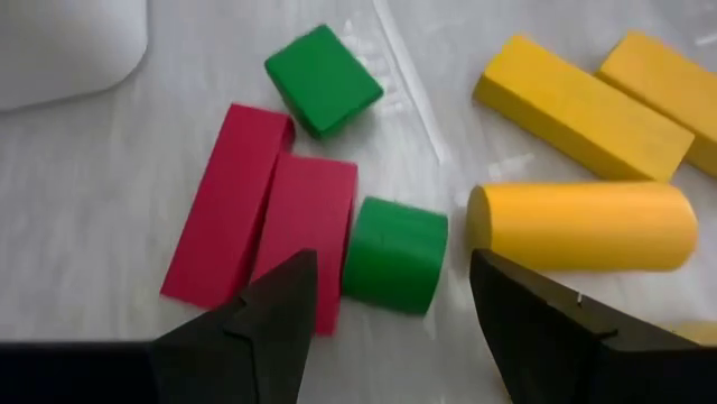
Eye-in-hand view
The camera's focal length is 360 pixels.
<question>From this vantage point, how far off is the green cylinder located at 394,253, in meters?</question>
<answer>0.116m.</answer>
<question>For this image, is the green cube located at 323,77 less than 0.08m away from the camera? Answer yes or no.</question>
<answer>No.</answer>
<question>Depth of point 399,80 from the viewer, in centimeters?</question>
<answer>15.7cm.</answer>
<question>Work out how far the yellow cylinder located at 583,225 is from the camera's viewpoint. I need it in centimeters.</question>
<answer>10.9cm.</answer>
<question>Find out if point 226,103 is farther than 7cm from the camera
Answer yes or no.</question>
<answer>Yes.</answer>
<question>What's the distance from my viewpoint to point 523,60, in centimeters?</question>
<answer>13.9cm.</answer>
